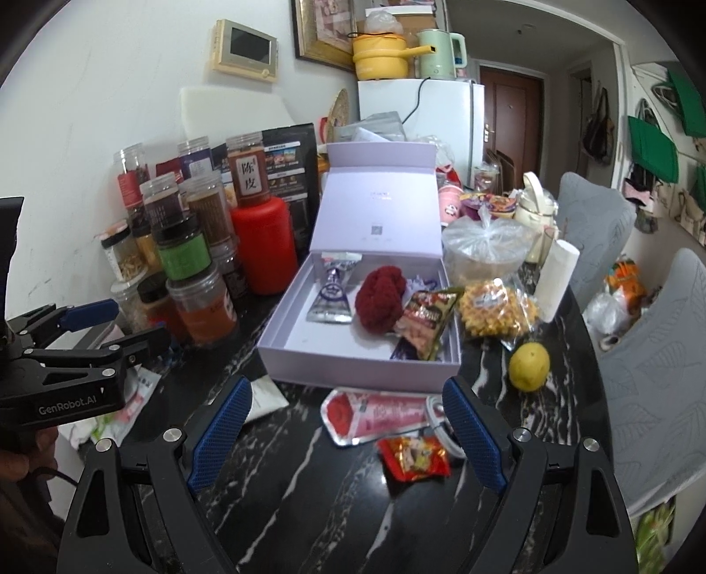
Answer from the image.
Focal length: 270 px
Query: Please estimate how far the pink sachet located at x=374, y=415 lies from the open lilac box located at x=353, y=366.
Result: approx. 57 millimeters
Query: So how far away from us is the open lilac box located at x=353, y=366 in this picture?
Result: approx. 276 millimeters
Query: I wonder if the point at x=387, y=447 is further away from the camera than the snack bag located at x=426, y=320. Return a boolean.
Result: false
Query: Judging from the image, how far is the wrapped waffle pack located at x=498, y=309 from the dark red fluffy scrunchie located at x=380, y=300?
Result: approx. 165 millimeters
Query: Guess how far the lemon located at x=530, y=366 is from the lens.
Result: approx. 248 millimeters
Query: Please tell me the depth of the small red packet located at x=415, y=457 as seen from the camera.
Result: approx. 207 millimeters
